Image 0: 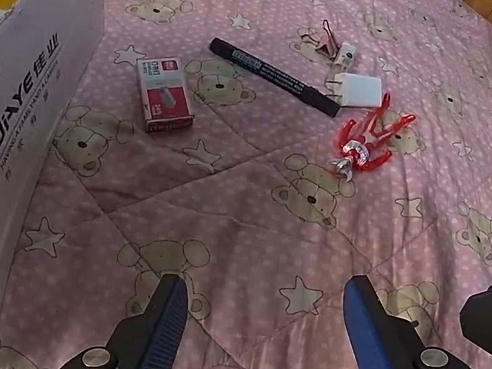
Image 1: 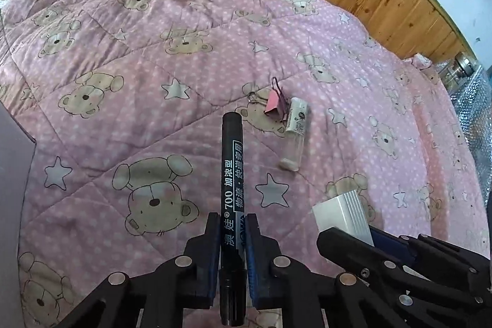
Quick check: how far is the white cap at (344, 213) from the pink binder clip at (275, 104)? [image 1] 5 in
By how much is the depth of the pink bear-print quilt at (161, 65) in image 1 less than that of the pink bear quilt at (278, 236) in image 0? 3 in
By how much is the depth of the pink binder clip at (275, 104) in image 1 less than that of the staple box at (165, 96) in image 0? 4 in
